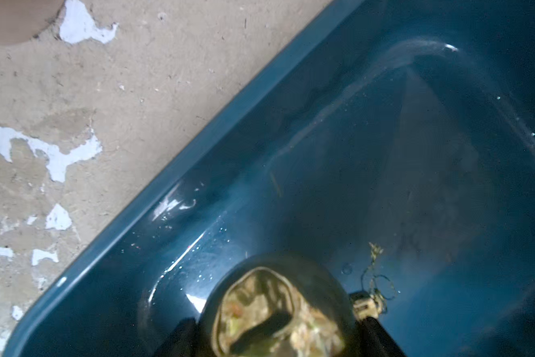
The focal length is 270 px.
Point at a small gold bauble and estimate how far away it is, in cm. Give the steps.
Pixel: (278, 353)
Edges: (196, 338), (358, 338)
Size in the image = 358 - 196 = 162 px
Physical size ≈ 4.9 cm
Depth = focal length × physical size / size in the image = 270 × 4.9 / 162 = 8.2 cm
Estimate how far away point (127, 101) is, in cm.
14.3
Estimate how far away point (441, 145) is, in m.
0.134
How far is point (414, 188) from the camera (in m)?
0.137
